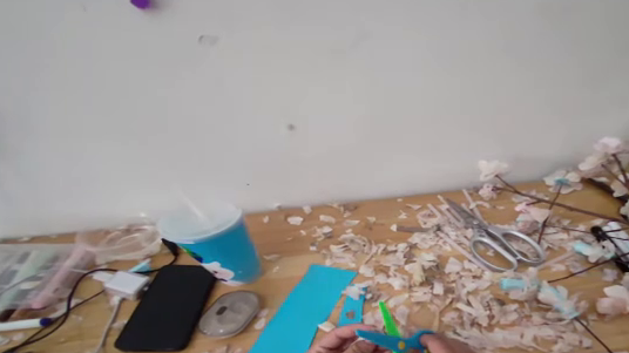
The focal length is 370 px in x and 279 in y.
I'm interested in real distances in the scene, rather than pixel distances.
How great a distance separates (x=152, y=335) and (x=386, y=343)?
0.304 meters

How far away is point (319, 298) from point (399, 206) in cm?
26.8

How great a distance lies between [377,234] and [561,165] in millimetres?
375

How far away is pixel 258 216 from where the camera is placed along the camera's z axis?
2.268 ft

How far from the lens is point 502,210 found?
596 millimetres

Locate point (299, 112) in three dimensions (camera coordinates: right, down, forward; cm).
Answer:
(-1.7, -11.8, 58.4)

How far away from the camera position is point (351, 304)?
0.458 metres

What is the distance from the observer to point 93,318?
517 millimetres

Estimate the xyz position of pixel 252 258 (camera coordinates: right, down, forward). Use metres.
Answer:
(-0.085, 0.150, 0.519)

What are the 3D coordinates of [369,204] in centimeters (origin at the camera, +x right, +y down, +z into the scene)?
(10.0, 6.7, 67.1)

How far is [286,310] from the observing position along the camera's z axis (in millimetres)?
471

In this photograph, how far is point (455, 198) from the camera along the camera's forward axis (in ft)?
2.119

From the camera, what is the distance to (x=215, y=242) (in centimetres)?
45.6

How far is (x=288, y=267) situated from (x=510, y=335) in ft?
1.082

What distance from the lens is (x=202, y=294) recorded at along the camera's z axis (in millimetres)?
504

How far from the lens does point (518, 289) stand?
0.420 meters

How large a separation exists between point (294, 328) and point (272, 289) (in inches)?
3.63

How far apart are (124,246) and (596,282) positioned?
2.288ft
